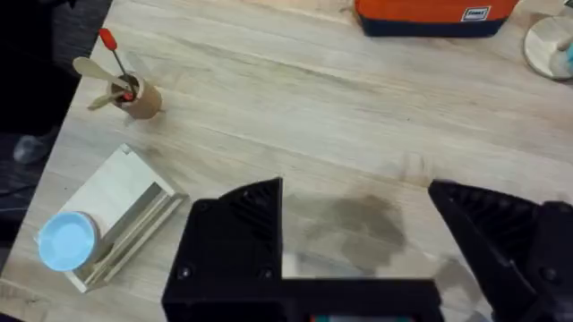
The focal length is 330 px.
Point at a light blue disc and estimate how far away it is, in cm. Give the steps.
Position in the image: (66, 241)
Edge pixels: (37, 241), (98, 241)
Size in pixels = 98 − 37 = 61 px
True size ≈ 8.0 cm
Distance from the camera = focal length × true size / size in pixels = 330 × 8.0 / 61 = 43.3 cm
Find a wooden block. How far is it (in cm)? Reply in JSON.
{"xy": [121, 215], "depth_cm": 45.4}
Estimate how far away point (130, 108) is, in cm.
48.9
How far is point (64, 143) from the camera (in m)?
0.54
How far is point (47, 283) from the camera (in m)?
0.50
